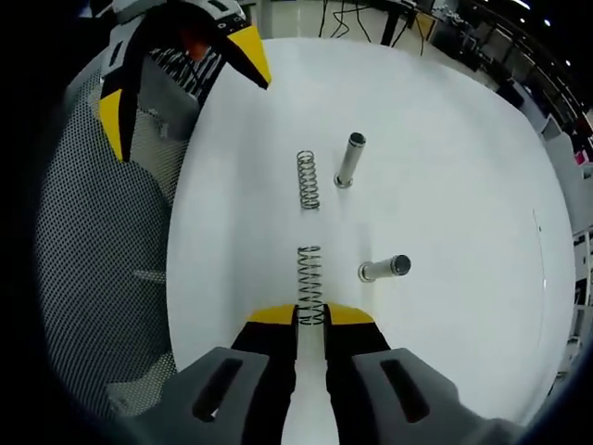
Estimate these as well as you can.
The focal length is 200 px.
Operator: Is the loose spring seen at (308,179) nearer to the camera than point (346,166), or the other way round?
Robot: point (346,166)
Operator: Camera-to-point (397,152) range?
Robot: about 19.0 cm
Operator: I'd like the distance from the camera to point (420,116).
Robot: about 21.6 cm
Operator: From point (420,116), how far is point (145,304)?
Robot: about 41.0 cm
